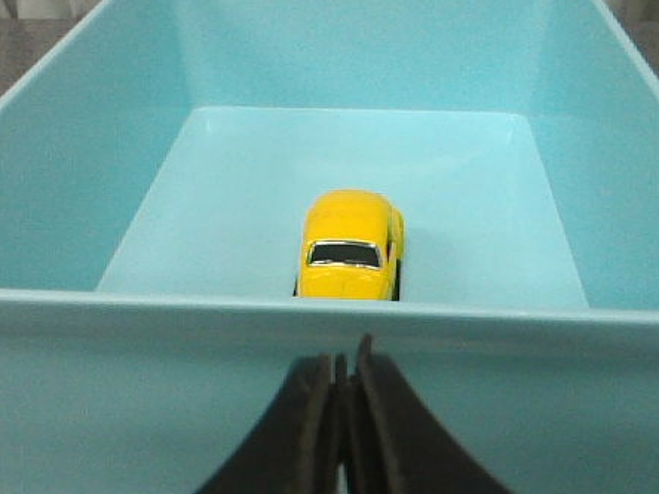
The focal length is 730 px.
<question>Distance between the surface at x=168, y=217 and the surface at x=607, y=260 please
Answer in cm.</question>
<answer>21.5 centimetres.</answer>
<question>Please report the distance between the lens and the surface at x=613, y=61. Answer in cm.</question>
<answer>31.0 centimetres.</answer>
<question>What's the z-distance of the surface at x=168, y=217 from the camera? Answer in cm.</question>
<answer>37.9 centimetres.</answer>
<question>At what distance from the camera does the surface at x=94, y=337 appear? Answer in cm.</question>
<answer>18.3 centimetres.</answer>
